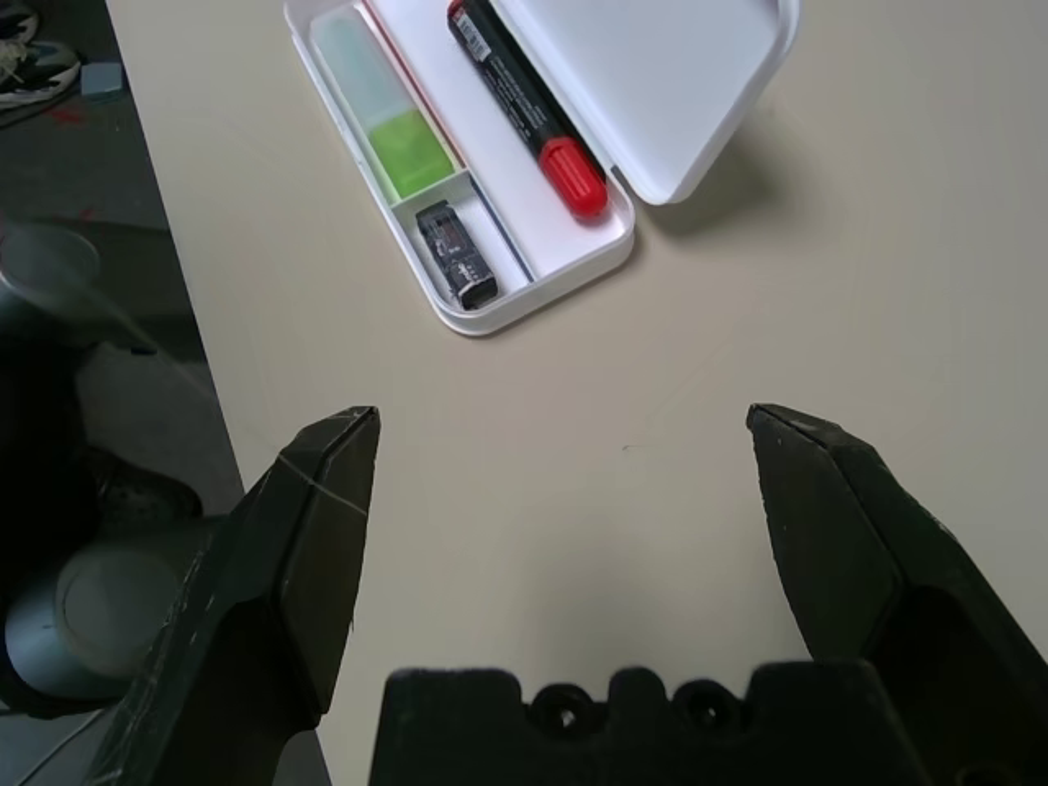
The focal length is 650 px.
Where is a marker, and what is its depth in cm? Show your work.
Position in the image: (544, 126)
Edge pixels: (511, 118), (549, 93)
Size in pixels = sqrt((549 - 511)**2 + (118 - 93)**2) = 45 px
Real size ~ 1.9 cm
Distance from the camera = focal length * real size / size in pixels = 650 * 1.9 / 45 = 27.4 cm
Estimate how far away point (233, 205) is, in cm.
27.9
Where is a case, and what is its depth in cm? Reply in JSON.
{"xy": [657, 81], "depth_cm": 23.2}
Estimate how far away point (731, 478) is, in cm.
22.7
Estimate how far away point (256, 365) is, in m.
0.253
